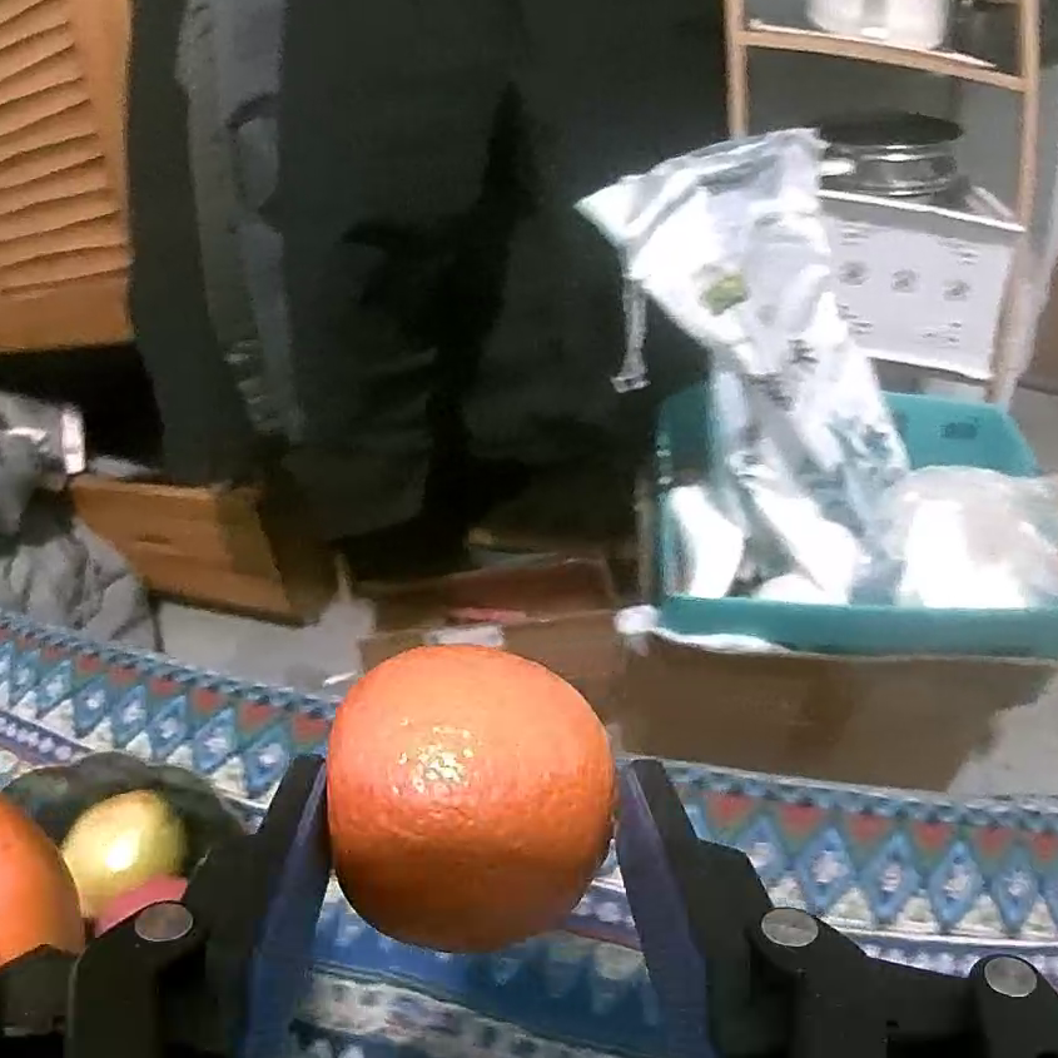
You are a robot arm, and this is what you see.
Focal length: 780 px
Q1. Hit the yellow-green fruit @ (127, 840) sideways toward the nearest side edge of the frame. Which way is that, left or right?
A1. left

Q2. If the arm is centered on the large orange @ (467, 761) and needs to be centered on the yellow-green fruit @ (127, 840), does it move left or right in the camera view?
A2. left

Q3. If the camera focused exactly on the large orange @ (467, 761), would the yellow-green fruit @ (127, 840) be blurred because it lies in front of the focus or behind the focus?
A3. behind the focus

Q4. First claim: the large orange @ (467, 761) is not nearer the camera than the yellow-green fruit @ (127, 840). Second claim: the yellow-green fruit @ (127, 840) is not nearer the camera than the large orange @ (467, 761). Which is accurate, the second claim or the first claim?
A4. the second claim

